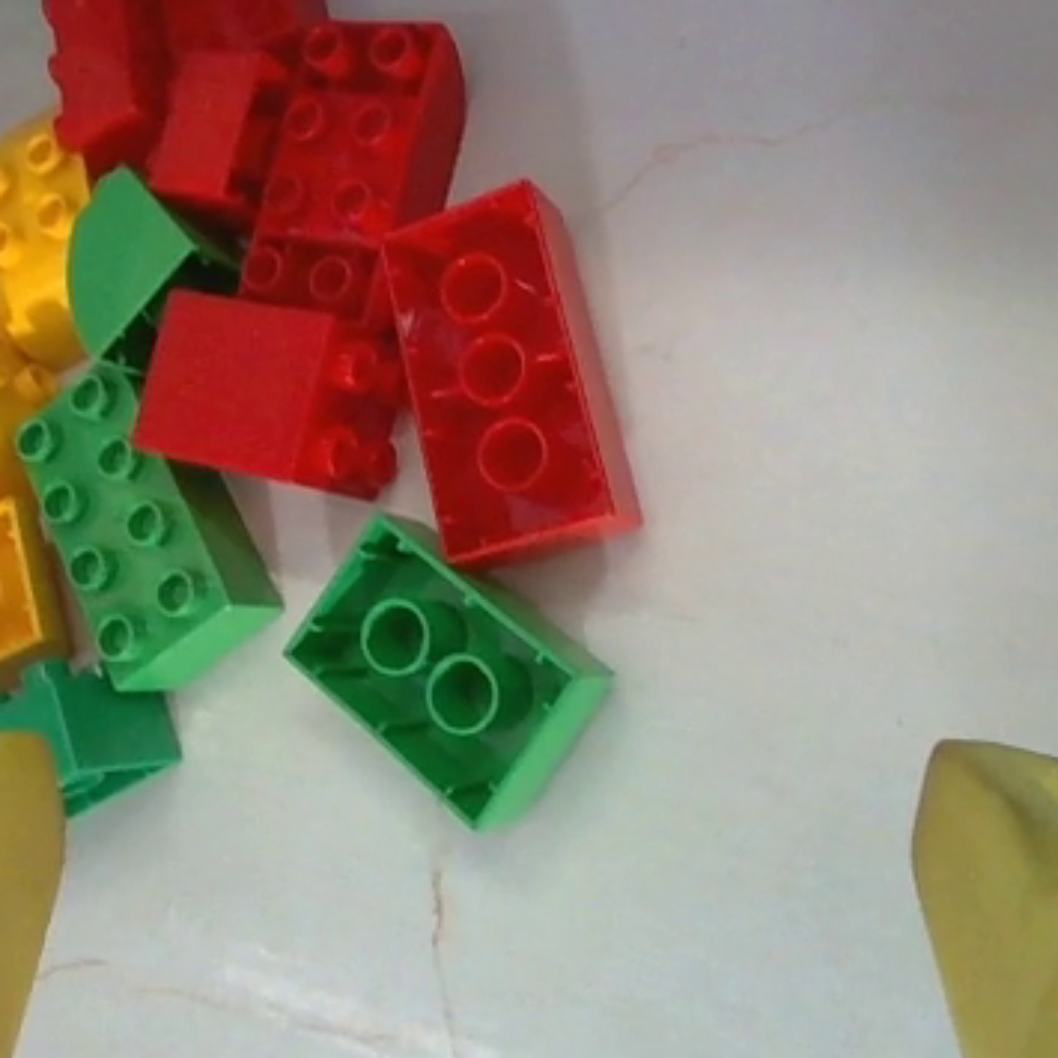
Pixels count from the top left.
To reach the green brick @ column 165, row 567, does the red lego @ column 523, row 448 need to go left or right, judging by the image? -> Left.
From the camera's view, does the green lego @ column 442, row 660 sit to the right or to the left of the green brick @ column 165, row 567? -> Right.
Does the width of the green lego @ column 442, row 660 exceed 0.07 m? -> No.
